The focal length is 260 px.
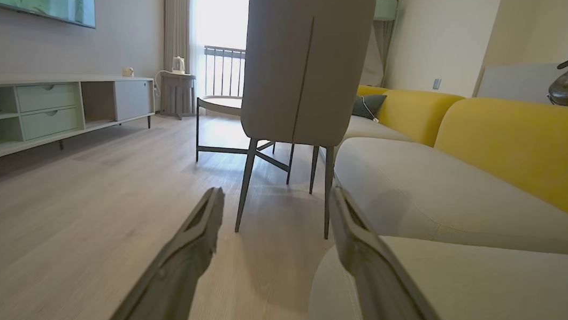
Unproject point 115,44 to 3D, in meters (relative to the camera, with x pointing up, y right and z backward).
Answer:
(1.190, -1.742, -2.574)

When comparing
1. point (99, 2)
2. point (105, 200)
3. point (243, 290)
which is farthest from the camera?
point (99, 2)

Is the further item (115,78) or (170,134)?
(170,134)

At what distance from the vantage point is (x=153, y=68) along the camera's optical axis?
3.420 metres

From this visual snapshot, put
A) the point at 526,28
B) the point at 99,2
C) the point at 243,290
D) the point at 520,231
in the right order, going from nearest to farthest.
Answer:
1. the point at 520,231
2. the point at 243,290
3. the point at 526,28
4. the point at 99,2

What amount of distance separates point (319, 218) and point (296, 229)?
0.171m

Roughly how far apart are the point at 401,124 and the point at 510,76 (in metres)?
0.736

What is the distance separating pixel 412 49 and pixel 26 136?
3.523m

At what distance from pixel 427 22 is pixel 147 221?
10.322 feet

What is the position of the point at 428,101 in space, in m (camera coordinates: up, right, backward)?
(0.421, 1.032, -1.901)

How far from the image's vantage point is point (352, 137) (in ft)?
5.389

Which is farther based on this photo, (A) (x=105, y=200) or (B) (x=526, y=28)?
(B) (x=526, y=28)

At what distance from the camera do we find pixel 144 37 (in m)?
3.112

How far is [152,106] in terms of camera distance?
2.715 m

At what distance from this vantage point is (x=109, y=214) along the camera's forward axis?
113.1 centimetres

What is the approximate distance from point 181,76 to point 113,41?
0.958 meters

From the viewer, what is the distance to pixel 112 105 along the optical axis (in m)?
2.068

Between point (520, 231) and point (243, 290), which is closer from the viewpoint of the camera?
point (520, 231)

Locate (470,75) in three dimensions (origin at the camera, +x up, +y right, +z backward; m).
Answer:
(0.655, 1.445, -2.043)

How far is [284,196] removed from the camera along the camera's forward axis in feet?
4.915

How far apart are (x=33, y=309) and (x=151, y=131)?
226.4cm

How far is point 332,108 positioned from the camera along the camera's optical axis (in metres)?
0.949

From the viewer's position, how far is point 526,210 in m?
0.752
